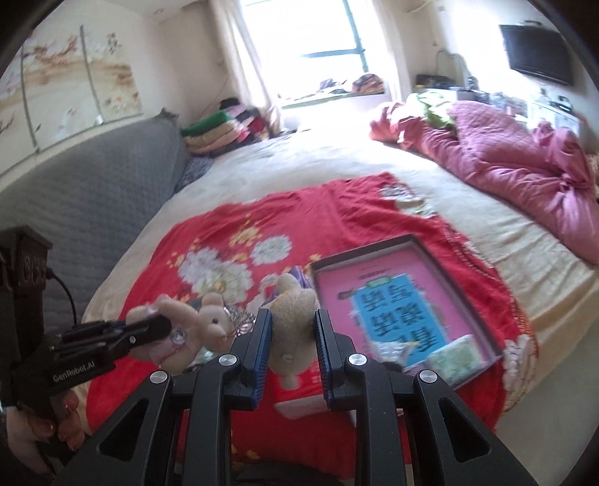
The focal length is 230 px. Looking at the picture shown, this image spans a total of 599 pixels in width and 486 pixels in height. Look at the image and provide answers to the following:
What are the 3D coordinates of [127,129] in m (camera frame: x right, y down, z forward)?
(-1.114, -0.839, 1.056)

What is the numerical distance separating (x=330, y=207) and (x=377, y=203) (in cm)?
13.4

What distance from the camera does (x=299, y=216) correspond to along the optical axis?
2.135 ft

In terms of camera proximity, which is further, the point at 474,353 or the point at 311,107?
the point at 311,107

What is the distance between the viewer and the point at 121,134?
3.170 ft

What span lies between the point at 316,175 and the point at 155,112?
6.027 feet

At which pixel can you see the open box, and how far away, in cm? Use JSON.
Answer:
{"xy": [397, 299], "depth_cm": 35.7}

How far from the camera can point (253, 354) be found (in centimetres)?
8.2

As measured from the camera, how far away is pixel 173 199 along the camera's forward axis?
3.801ft

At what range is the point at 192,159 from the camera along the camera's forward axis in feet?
5.43

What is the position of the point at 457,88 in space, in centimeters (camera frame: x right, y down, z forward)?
(190.6, -196.3, 164.8)

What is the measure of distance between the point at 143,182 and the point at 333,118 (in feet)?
7.86

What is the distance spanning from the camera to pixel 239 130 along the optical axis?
1.75m

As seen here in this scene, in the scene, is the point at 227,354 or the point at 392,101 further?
the point at 392,101

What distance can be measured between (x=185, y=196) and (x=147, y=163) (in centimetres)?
39.4

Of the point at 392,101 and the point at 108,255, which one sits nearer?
the point at 108,255

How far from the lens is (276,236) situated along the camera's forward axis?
0.60 meters

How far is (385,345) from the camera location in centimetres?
27.6
